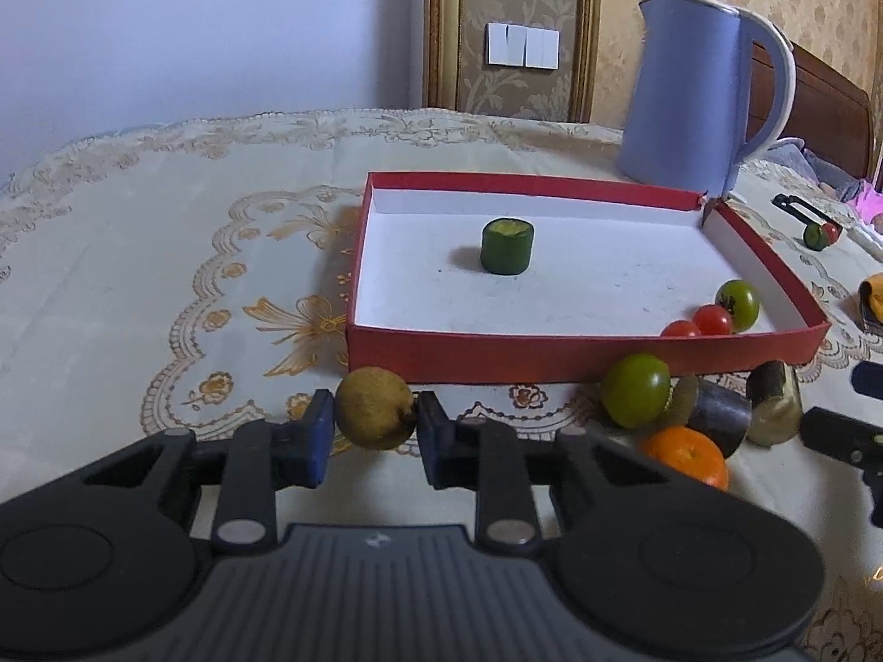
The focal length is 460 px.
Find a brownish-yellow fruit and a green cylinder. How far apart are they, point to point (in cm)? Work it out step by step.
Brownish-yellow fruit: at (375, 415), depth ≈ 13.5 cm
Green cylinder: at (507, 245), depth ≈ 27.4 cm
Offset in the image plane ≈ 10.4 cm
Depth offset = 27.4 − 13.5 = 13.9 cm
Total distance = √(offset in the image plane² + depth offset²) = √(10.4² + 13.9²) = 17.4 cm
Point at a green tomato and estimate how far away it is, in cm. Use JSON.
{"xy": [739, 301], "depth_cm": 22.2}
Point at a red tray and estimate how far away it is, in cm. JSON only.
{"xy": [575, 359], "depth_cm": 20.1}
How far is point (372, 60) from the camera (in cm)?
89.6
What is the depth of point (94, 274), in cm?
29.7
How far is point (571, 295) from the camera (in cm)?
27.3
